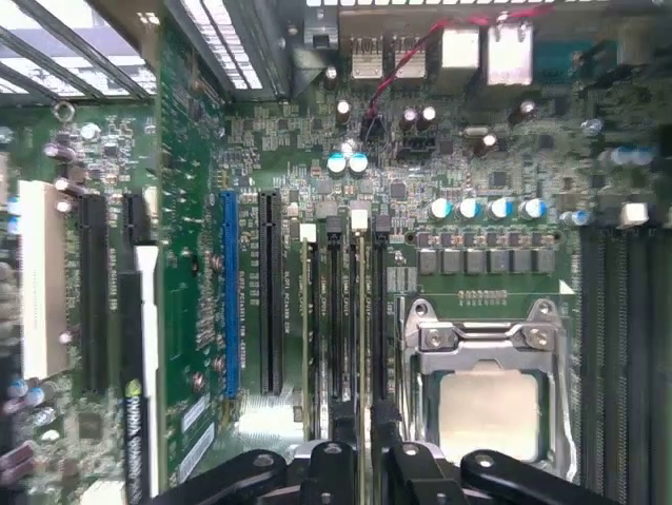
- How far is the point at x=281, y=408 from me, looking through this camera, in centimetres? Just the number.
= 19.0
- please estimate depth for the CPU socket at x=492, y=390
Measure in centimetres. Just the number.
= 18.2
- Is it the point at x=613, y=308 or the point at x=181, y=287 that's farther from the camera?
= point at x=613, y=308
- Tell me the distance between the camera and the point at x=356, y=111. Measure in centimetres. Just the number.
= 19.0
- Quick one: depth of the point at x=230, y=433, in centimetres? Just the number.
= 19.1
